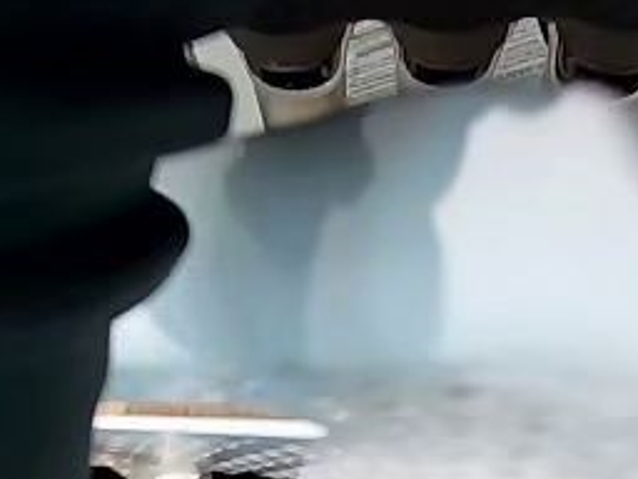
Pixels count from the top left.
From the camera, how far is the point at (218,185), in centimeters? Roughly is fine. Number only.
11

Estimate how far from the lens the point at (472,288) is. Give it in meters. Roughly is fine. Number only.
0.09

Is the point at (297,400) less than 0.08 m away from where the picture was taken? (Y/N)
N

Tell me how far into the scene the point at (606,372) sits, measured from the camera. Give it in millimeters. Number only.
95

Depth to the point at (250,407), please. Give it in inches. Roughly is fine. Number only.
6

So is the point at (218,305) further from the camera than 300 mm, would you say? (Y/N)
N

